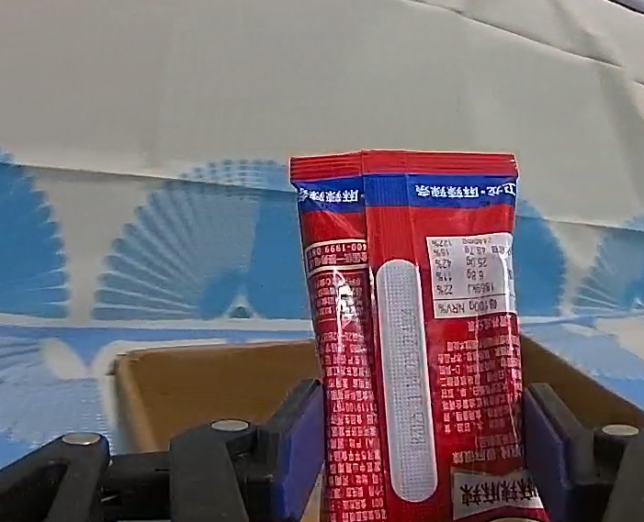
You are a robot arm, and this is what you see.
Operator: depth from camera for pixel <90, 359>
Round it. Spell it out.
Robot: Twenty-three inches.
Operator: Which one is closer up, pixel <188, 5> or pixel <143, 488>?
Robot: Pixel <143, 488>.
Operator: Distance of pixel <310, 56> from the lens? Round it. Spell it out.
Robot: Twenty-six inches.
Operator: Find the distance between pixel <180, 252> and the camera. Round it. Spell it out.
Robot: Twenty-four inches.
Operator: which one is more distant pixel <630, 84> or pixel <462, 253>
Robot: Pixel <630, 84>.
